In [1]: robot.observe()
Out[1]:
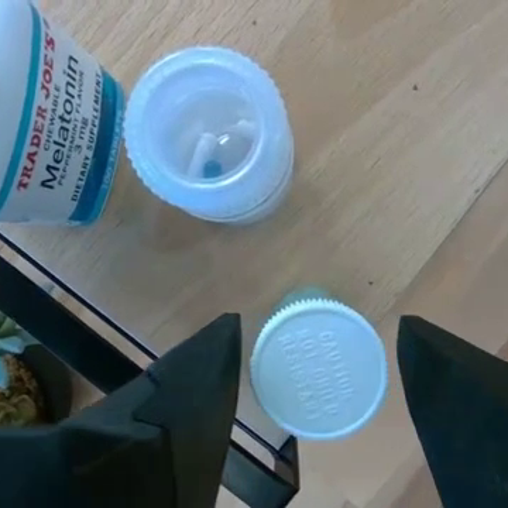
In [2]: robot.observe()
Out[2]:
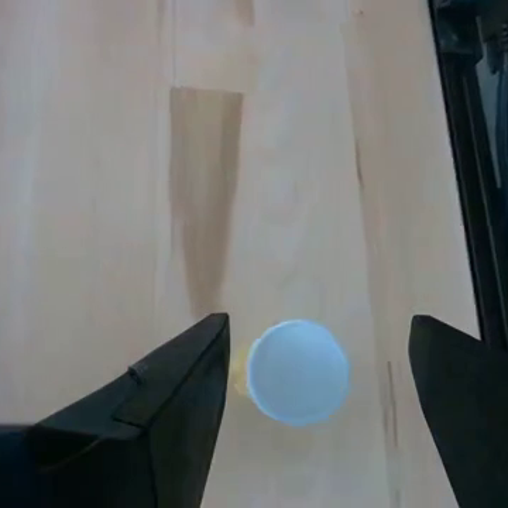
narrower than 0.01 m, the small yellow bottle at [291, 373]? no
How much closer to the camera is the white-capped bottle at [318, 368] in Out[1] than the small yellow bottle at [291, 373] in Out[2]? 0.025 m
